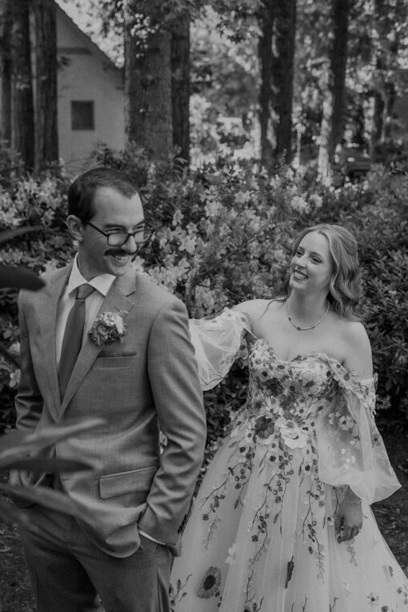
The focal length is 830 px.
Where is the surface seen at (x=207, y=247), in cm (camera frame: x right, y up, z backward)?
(2, 35, -495)

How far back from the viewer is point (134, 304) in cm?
255

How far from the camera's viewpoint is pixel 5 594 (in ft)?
14.1

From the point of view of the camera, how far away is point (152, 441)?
261 cm

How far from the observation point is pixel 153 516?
8.07 ft

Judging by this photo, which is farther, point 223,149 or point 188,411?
point 223,149

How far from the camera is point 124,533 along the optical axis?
2438 mm

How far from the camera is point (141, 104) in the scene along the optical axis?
786 centimetres

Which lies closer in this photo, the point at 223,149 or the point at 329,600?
the point at 329,600

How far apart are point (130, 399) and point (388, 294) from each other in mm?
3259

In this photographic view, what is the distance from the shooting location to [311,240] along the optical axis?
3.41m

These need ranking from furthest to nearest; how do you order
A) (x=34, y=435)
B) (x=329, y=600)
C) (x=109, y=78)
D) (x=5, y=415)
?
1. (x=109, y=78)
2. (x=5, y=415)
3. (x=329, y=600)
4. (x=34, y=435)

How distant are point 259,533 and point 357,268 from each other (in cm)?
116

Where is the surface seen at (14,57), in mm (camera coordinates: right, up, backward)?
(-3579, 4706, -15792)

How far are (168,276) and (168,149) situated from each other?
3.66 metres

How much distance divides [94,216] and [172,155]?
11.5ft

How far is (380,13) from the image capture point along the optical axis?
18734 mm

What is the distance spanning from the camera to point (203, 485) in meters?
3.56

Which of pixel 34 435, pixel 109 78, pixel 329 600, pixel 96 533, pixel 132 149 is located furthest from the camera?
pixel 109 78

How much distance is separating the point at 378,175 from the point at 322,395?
4.09 meters

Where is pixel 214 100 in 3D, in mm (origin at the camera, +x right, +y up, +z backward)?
(330, 6513, -26302)

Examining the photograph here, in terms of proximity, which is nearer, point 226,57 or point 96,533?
point 96,533

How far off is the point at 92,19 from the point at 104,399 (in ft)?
86.2
